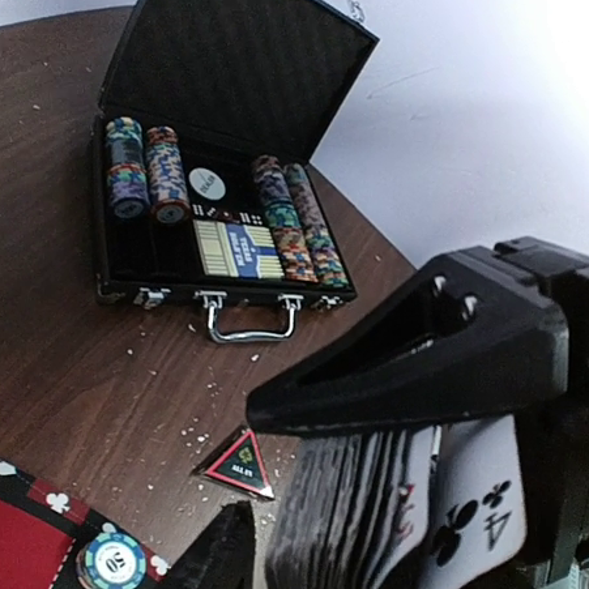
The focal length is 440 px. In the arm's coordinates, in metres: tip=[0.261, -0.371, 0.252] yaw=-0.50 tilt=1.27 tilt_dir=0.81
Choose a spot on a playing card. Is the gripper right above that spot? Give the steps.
Playing card: at (477, 521)
Spot straight below the gripper: (344, 523)
Error right in the image ≈ 0.002 m
Error up in the image ≈ -0.007 m
Image right, in the arm's axes = (cos(yaw), sin(yaw)) = (cos(-0.50), sin(-0.50)) = (0.878, -0.479)
Image up, in the arm's axes = (-sin(yaw), cos(yaw)) = (0.479, 0.878)
Move = error right · image right + error up · image up = 0.002 · (0.878, -0.479) + (-0.007) · (0.479, 0.878) = (-0.002, -0.007) m
New position = tip + move = (0.261, -0.371) + (-0.002, -0.007) = (0.259, -0.378) m
Length of the move = √((-0.002)² + (-0.007)²) = 0.007 m
Lined up (within 0.02 m)? 0.007 < 0.02, so yes
